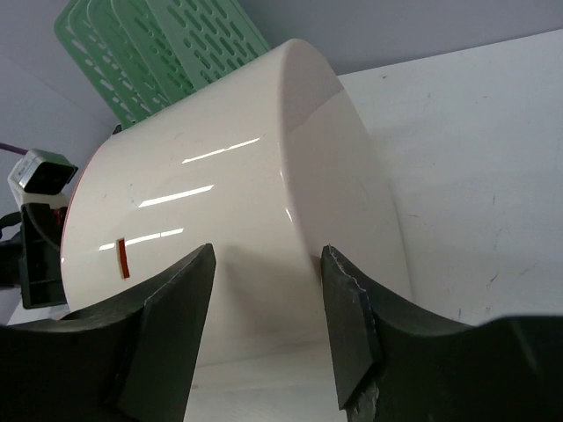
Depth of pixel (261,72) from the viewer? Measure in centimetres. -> 18.2 cm
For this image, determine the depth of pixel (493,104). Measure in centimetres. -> 37.4 cm
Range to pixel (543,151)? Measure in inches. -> 12.8 in
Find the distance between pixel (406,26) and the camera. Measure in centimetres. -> 43.4 cm
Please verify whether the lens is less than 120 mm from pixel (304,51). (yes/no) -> No
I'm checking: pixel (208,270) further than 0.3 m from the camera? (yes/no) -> No
